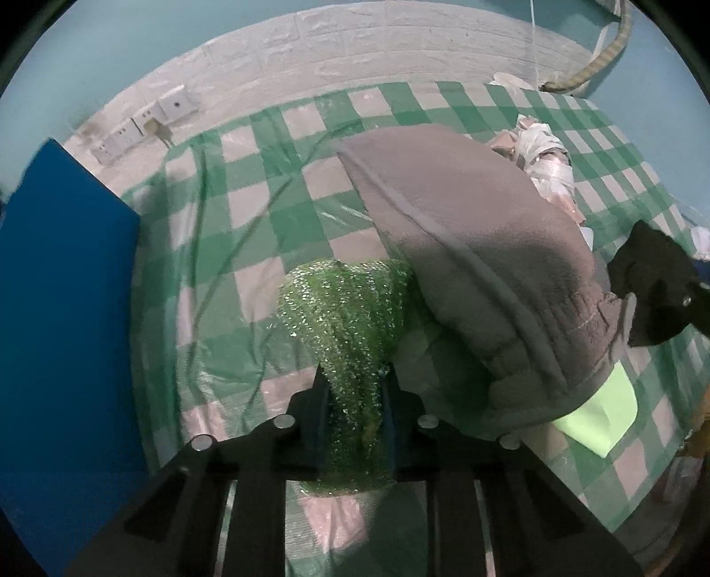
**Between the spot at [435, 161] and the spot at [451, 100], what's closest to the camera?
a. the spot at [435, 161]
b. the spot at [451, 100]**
a.

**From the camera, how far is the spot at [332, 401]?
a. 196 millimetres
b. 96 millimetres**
b.

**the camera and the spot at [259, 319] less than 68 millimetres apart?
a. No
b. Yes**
a.

